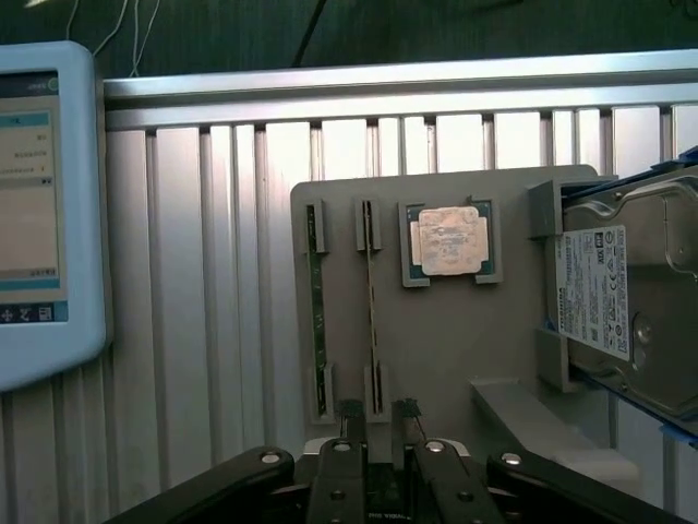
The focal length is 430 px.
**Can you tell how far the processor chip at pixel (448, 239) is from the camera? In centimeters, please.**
About 27.7cm.

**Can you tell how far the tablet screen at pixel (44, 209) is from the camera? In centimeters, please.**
About 28.0cm.

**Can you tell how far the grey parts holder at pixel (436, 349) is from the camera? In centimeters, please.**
About 29.2cm.

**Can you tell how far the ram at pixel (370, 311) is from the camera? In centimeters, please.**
About 28.5cm.

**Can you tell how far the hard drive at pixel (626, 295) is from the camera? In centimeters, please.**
About 19.2cm.

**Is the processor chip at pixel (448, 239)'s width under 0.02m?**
no

